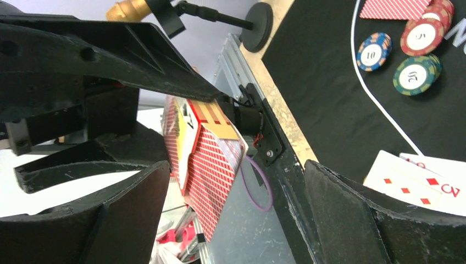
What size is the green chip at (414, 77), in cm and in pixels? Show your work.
Physical size ≈ 4.2 cm
Endpoints: (414, 56), (414, 94)
Size in pixels = 94 − 56 = 38 px
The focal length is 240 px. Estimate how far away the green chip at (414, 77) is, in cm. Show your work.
Depth = focal length × physical size ÷ size in pixels = 240 × 4.2 ÷ 38 = 26.5 cm
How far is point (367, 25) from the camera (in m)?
0.33
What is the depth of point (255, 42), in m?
0.54
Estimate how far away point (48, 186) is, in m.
0.17
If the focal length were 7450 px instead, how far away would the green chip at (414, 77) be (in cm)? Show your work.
Depth = focal length × physical size ÷ size in pixels = 7450 × 4.2 ÷ 38 = 823.4 cm
